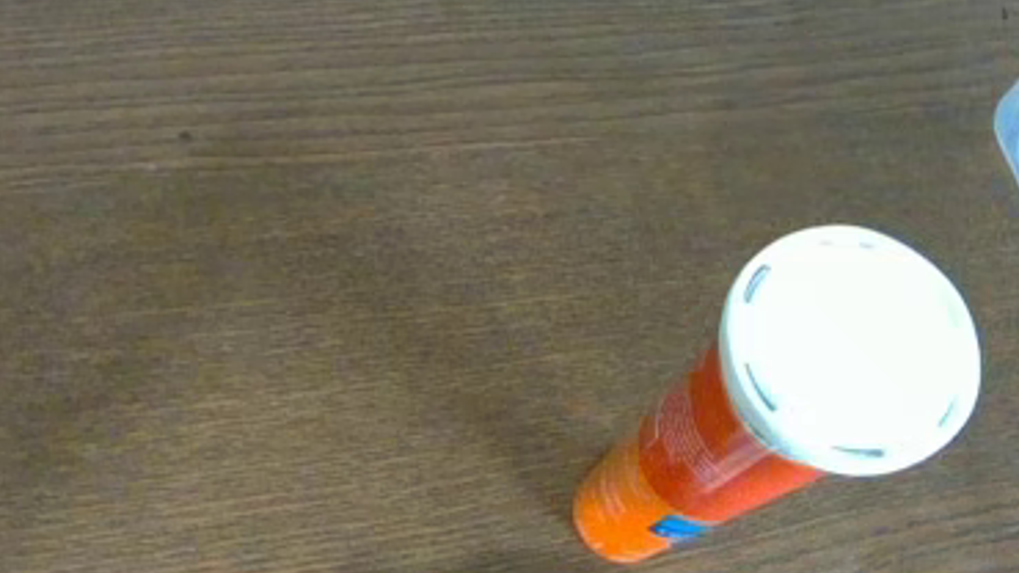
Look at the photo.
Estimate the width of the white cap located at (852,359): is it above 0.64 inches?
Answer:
yep
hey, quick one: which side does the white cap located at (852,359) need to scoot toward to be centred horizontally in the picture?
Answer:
left
